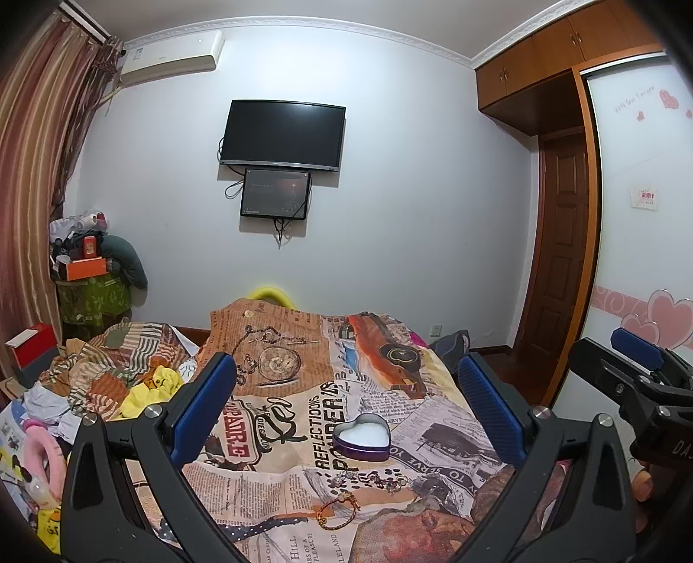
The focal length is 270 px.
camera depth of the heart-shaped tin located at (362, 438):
39.1 cm
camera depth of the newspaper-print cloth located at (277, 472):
31.5 cm
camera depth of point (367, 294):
175.7 cm
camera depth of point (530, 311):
186.3 cm
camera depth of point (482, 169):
173.1 cm
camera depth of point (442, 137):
162.6 cm
